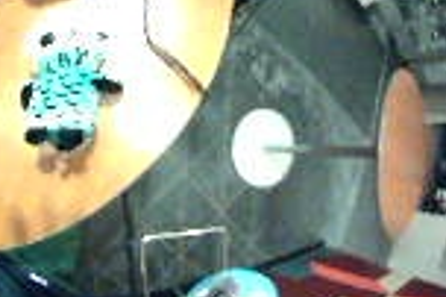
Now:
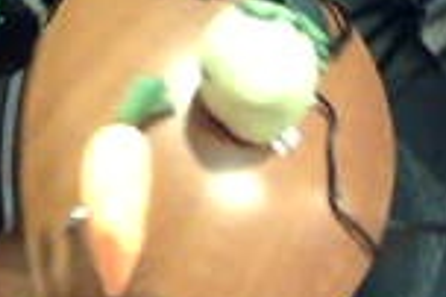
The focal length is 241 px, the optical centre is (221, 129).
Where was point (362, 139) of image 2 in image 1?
out of view
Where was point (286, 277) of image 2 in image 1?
hidden
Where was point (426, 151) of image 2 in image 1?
[343, 91]
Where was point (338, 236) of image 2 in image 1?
[152, 67]
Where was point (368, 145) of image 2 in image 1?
out of view
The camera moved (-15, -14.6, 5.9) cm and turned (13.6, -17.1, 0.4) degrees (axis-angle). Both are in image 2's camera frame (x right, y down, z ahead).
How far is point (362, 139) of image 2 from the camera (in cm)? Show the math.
Match in image 1: out of view, so can't triangulate
Estimated depth ≈ 31.4 cm
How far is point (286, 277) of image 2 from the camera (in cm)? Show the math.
Match in image 1: hidden, so can't triangulate
Estimated depth ≈ 24.7 cm
